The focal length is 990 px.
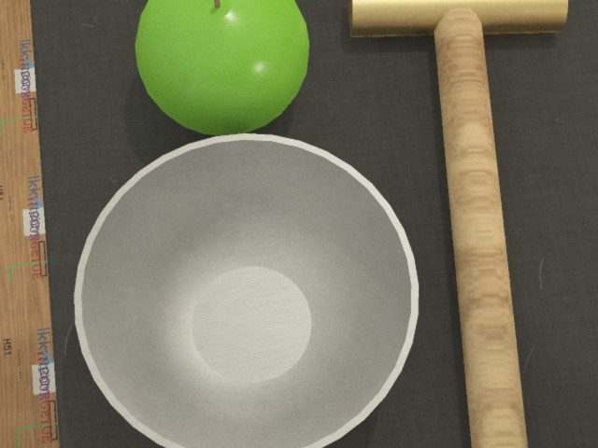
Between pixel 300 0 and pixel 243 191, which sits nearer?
pixel 243 191

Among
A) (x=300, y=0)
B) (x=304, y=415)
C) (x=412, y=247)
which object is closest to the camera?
(x=304, y=415)

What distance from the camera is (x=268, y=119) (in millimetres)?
474

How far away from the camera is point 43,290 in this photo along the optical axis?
50.65 inches

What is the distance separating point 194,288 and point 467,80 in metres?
0.169

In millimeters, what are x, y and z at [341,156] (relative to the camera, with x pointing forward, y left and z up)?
(503, -22, 34)

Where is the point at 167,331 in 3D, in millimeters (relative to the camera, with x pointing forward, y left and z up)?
(465, 62, -51)

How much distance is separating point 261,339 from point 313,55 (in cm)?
15.6

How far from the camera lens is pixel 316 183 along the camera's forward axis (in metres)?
0.456

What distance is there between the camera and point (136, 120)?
1.669 feet

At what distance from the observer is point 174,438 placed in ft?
1.351

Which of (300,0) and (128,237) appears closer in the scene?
(128,237)

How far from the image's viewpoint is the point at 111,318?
0.440 meters

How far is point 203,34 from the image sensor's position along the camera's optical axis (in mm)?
441

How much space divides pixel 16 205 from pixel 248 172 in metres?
0.936

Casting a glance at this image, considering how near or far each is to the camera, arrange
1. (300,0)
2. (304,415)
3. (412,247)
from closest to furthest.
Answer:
(304,415) → (412,247) → (300,0)

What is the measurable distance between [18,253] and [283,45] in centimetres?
93.3

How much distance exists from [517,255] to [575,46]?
12.3 centimetres

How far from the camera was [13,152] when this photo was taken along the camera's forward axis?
1.352 metres

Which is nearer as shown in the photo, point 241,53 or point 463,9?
point 241,53

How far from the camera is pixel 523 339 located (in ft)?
1.549

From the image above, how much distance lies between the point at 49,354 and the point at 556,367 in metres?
0.909

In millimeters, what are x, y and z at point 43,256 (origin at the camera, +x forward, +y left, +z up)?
(1302, 336, -42)
